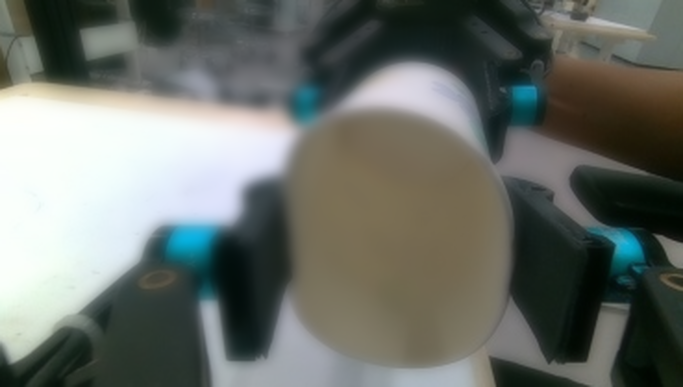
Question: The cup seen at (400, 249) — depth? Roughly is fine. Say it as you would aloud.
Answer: twelve centimetres

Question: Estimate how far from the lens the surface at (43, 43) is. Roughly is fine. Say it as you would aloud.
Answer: one hundred fourteen centimetres

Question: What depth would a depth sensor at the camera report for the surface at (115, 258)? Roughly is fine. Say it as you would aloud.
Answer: twenty-six centimetres

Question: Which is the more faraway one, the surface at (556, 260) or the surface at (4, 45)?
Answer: the surface at (4, 45)

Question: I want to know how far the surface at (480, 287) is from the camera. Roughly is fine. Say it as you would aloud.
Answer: nine centimetres

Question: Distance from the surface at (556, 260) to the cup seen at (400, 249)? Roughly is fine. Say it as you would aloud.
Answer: five centimetres

